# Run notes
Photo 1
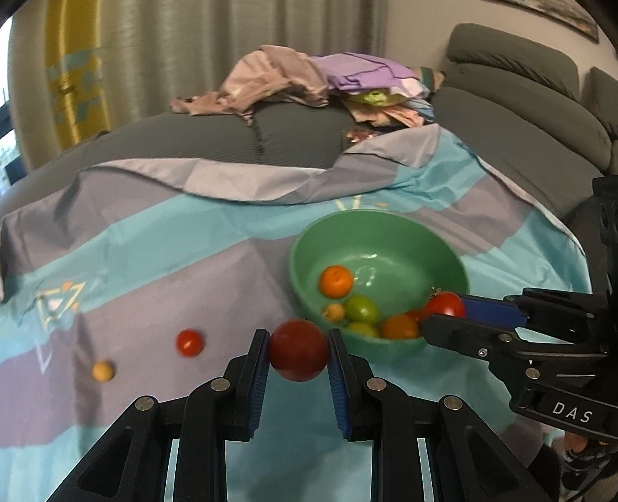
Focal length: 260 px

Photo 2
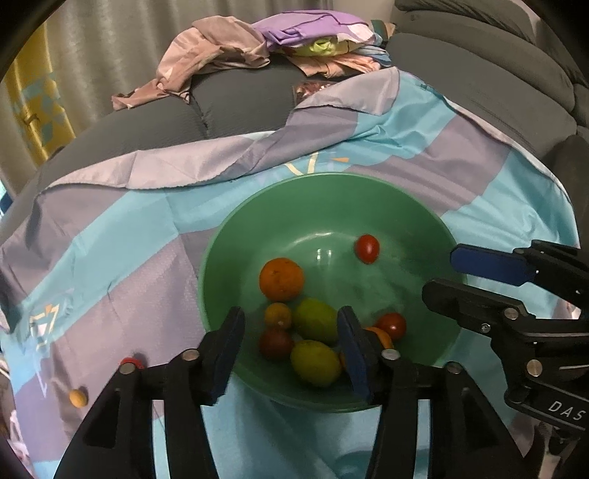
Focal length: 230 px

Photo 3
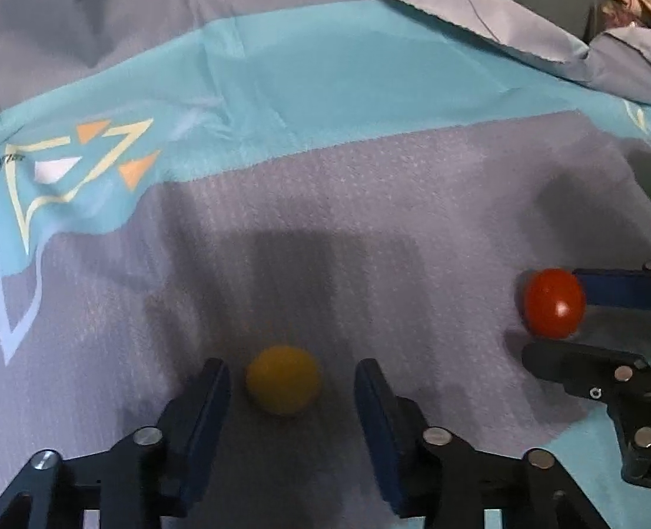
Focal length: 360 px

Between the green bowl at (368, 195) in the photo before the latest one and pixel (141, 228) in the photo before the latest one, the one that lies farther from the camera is pixel (141, 228) in the photo before the latest one.
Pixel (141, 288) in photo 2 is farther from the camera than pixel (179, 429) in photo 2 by 18.0 cm.
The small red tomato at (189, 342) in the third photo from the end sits 24.1 cm from the camera.
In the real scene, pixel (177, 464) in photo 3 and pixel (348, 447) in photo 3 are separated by 7.3 cm, point to point.
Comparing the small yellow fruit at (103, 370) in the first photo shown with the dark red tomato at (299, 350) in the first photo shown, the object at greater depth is the small yellow fruit.
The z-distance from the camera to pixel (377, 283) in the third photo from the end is 34.0 cm.
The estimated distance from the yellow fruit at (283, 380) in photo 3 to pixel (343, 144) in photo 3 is 11.1 cm.
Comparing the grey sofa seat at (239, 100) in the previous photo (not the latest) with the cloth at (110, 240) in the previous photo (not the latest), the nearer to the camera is the cloth.
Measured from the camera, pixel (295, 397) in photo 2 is 11.6 cm away.
